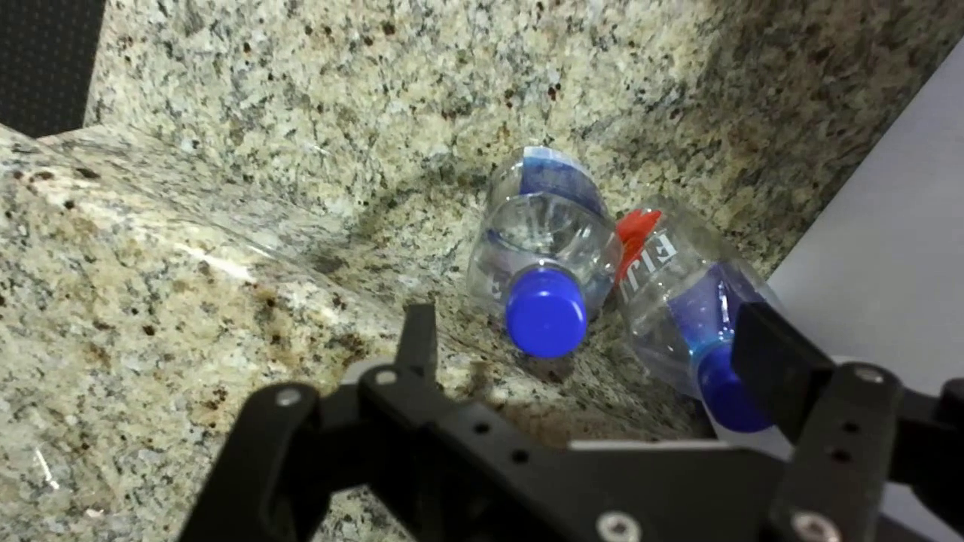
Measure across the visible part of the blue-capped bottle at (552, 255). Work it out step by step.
Actual span ≈ 6.3 cm
Edge pixels: (478, 235), (614, 272)
Span in the image = √((614 − 478)² + (272 − 235)²) = 141 px
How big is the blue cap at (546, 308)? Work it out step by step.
Actual span ≈ 3.3 cm
Edge pixels: (546, 268), (546, 357)
Span in the image = 357 − 268 = 89 px
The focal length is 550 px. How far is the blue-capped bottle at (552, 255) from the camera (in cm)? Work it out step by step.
Distance = focal length × actual span / span in the image = 550 × 6.3 / 141 = 24.6 cm
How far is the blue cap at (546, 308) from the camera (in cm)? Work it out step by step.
Distance = focal length × actual span / span in the image = 550 × 3.3 / 89 = 20.4 cm
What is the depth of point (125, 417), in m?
0.312
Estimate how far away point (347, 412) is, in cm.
11.2
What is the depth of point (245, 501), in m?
0.082
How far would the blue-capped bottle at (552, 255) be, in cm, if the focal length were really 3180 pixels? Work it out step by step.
Distance = focal length × actual span / span in the image = 3180 × 6.3 / 141 = 142.1 cm
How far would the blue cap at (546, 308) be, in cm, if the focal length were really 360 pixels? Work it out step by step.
Distance = focal length × actual span / span in the image = 360 × 3.3 / 89 = 13.3 cm
